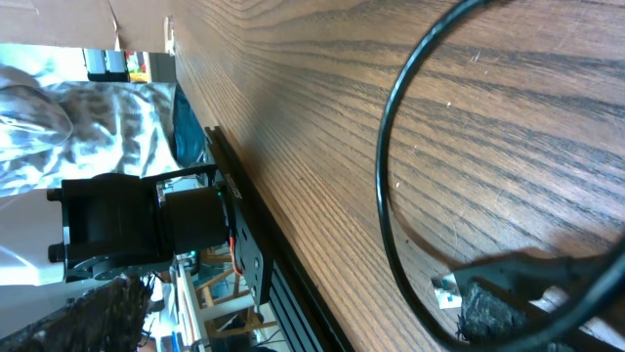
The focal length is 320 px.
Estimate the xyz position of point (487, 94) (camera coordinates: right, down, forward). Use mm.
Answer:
(60, -27, 106)

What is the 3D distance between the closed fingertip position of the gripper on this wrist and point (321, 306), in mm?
151

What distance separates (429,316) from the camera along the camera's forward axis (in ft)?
0.47

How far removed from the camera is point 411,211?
14.3 centimetres

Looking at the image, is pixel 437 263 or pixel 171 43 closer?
pixel 437 263

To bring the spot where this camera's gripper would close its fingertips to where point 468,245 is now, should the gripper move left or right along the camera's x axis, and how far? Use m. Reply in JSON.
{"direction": "right", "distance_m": 0.060}

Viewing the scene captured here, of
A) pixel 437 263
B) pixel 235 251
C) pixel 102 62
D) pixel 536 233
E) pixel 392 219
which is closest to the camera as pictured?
pixel 536 233

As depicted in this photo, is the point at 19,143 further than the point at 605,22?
Yes

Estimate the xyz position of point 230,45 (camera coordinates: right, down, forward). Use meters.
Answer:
(-0.086, -0.140, 0.344)

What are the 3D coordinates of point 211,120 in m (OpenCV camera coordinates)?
(-0.150, -0.081, 0.481)

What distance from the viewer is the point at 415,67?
0.428 ft

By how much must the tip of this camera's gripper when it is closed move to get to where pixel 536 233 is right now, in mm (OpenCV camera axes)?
(71, -16, 3)

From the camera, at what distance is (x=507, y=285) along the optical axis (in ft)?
0.35

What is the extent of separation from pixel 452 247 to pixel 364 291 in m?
0.07

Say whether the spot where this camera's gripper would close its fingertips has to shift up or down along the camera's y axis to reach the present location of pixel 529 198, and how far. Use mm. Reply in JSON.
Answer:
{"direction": "up", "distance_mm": 27}

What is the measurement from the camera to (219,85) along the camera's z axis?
41.3cm

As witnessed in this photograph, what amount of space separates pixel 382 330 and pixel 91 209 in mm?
235

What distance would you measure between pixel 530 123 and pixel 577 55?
0.02m

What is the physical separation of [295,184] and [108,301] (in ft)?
0.58

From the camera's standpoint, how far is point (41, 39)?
608 mm

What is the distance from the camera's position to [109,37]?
2.145 feet

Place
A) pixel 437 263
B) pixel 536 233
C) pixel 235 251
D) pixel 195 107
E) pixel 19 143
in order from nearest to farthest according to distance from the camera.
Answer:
pixel 536 233
pixel 437 263
pixel 235 251
pixel 195 107
pixel 19 143

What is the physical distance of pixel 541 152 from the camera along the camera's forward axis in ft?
0.31

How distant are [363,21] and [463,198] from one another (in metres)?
0.10

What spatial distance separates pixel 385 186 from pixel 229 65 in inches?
10.83

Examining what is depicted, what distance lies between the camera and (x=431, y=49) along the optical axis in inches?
4.83

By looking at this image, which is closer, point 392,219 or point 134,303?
point 134,303
